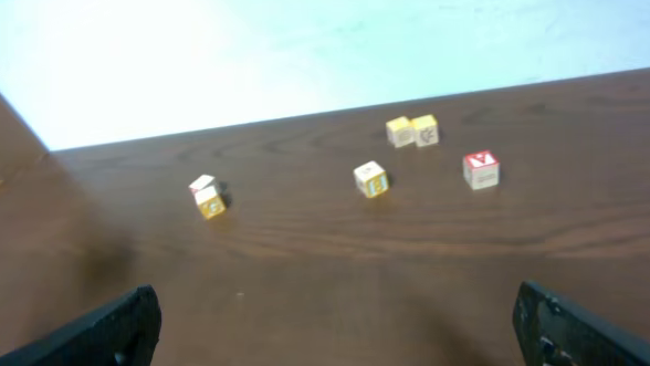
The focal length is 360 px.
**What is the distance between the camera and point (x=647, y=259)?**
0.288 meters

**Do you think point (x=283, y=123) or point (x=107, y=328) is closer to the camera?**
point (x=107, y=328)

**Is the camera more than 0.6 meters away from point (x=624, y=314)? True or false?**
false

